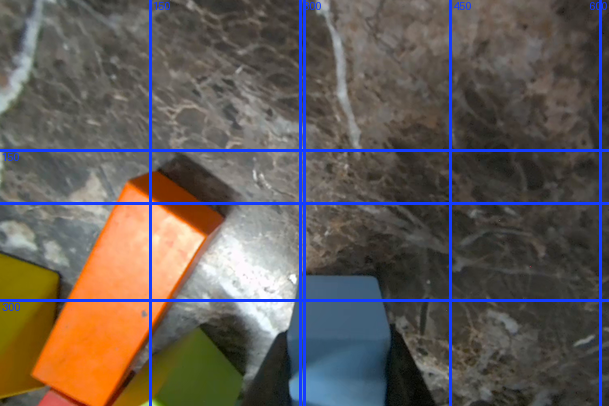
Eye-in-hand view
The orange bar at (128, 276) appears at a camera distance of 91 mm.
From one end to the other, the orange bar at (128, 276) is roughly 91 mm.
